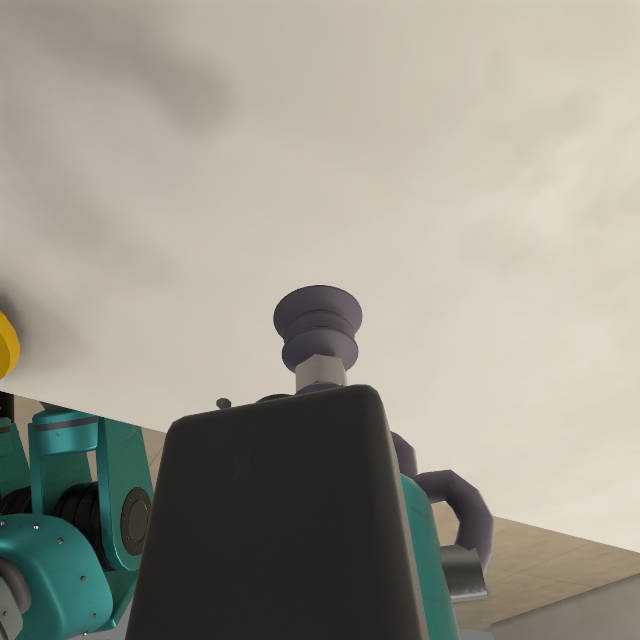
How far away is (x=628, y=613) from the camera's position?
3.10 m

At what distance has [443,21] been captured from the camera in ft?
0.50

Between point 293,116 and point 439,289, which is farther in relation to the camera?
point 439,289

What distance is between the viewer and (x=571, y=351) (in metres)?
0.27

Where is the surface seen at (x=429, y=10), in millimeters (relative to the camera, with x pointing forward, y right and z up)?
(149, 34, 95)

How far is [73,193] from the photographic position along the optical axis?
18.8cm

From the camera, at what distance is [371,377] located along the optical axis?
0.28 metres

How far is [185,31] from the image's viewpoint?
5.92 inches

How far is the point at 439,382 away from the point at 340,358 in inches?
7.06

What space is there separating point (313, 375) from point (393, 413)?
202mm

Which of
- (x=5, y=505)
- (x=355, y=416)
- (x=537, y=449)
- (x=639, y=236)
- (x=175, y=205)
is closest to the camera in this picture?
(x=355, y=416)

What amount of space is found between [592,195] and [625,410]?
0.596ft

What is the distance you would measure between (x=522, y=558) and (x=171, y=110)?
328.1 centimetres

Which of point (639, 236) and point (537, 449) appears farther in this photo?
point (537, 449)

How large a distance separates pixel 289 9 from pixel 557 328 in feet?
0.65

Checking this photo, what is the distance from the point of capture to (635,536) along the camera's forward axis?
1.563 ft

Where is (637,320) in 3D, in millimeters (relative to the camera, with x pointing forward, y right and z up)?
(254, 166, 0)

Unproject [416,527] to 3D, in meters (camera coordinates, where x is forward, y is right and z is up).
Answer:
(0.080, 0.016, -0.034)

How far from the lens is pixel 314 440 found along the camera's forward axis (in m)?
0.06

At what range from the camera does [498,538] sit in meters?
2.59

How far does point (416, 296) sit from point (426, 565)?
0.17 m

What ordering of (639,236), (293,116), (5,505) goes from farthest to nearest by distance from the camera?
(5,505)
(639,236)
(293,116)

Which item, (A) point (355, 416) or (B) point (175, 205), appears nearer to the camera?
(A) point (355, 416)
